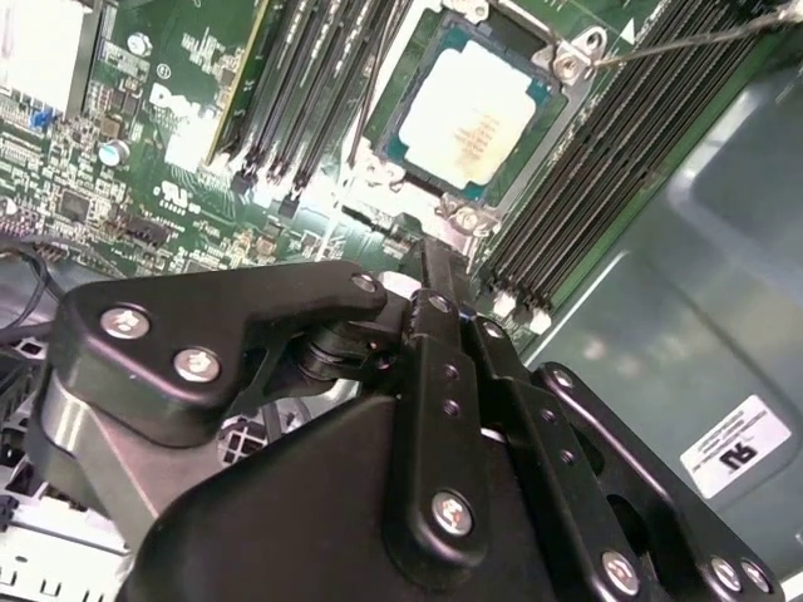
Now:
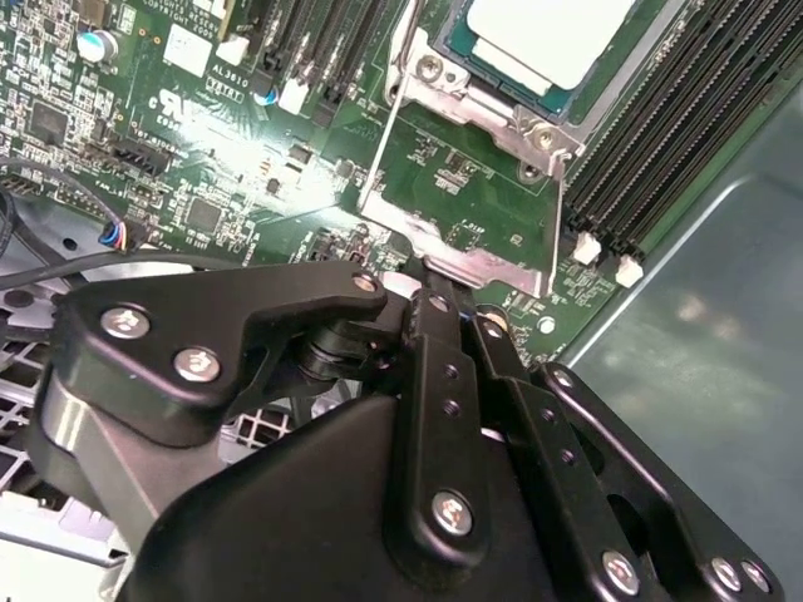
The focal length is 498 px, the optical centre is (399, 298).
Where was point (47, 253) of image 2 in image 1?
hidden
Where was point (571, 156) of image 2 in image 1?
[490, 232]
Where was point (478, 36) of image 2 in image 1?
[408, 147]
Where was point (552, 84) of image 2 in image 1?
[469, 181]
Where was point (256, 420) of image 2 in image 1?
[243, 435]
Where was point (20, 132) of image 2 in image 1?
[52, 212]
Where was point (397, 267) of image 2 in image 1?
hidden
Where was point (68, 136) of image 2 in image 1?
[89, 215]
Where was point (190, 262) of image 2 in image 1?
hidden
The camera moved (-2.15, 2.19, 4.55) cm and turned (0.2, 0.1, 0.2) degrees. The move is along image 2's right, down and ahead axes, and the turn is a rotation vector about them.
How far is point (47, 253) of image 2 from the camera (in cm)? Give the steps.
Same point in image 1: hidden, so can't triangulate
Depth by eye: about 18.9 cm
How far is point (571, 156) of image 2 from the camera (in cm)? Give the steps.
Same point in image 1: (490, 232)
Lens distortion: small
Corrected for the turn = (490, 232) rotated by (-0.2, -0.1, -0.2) degrees = (489, 233)
Shift in x = 489 - 571 = -82 px
Pixels from centre = 489 - 399 = 90 px
Depth = (focal length * move right - pixels from centre * move ahead) / shift = (498 * (-2.15) - 90 * 4.55) / (-82) = (-1070.7 - 409.5) / (-82) = -1480.2 / (-82) = 18.1 cm
